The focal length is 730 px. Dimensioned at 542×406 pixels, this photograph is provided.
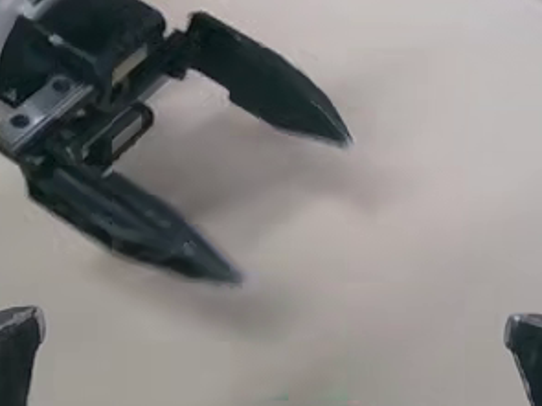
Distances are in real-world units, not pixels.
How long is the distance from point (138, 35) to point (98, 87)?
0.083 feet

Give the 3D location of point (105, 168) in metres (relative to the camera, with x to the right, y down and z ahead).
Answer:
(-0.059, -0.012, 0.257)

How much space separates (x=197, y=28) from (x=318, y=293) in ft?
0.36

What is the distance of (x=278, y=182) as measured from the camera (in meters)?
0.29

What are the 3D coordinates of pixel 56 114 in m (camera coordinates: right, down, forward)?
(-0.069, -0.029, 0.233)

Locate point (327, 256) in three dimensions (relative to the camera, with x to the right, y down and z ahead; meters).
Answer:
(0.021, 0.020, 0.268)

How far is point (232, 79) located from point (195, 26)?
0.02 metres

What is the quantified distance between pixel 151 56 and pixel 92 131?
38 millimetres

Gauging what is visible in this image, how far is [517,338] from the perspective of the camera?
10.3cm

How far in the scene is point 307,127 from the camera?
281 millimetres

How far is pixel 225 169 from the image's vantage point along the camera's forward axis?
0.969 ft

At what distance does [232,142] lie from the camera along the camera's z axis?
12.10 inches

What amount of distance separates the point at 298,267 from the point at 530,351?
16.5cm

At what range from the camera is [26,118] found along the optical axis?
23.2 cm

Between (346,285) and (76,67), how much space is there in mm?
119

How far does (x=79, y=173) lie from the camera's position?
0.23 metres

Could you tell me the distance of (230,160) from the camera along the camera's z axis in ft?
0.98

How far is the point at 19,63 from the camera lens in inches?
9.69
